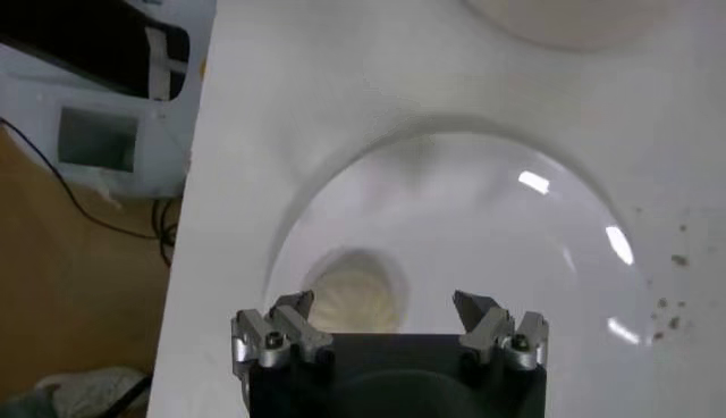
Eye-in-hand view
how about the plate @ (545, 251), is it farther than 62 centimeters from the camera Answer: No
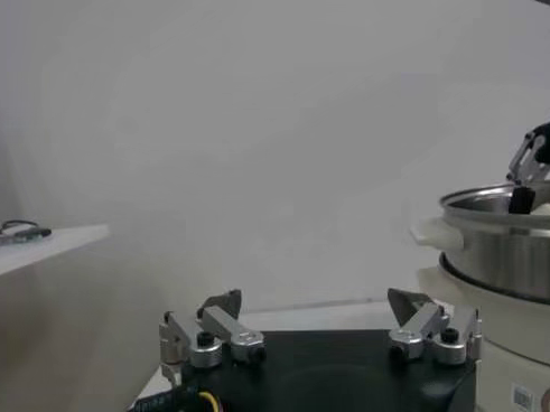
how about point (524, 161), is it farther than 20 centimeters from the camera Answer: Yes
